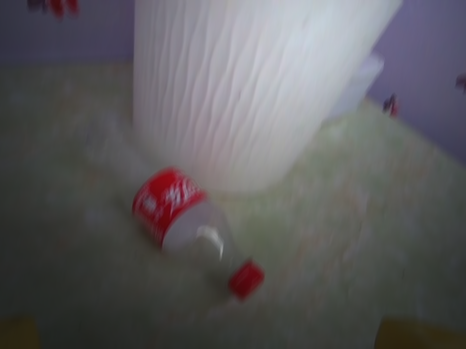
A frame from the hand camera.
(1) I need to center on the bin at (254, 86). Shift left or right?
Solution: right
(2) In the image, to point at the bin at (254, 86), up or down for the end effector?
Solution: up
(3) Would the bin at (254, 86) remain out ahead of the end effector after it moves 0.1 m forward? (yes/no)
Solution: Yes.
